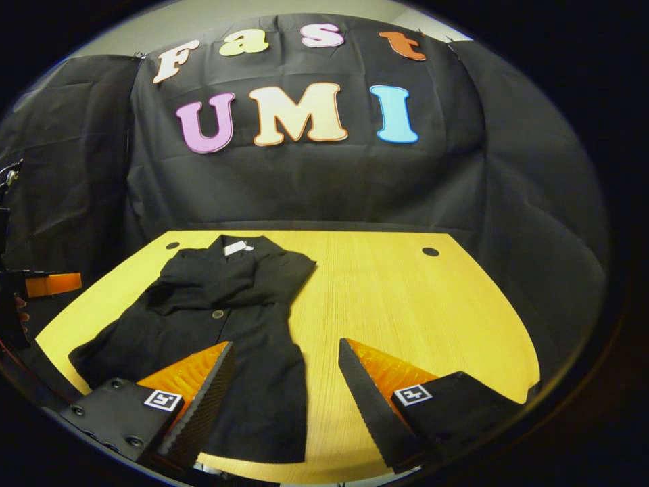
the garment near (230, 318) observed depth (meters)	0.32
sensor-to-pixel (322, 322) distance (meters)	0.34
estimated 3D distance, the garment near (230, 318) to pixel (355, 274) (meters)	0.28
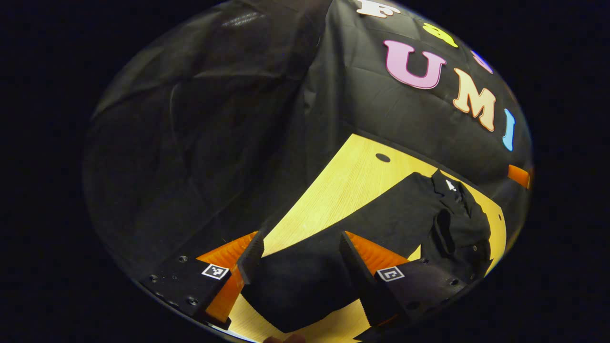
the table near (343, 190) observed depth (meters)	0.27
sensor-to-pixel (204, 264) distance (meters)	0.06
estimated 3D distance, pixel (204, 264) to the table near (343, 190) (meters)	0.25
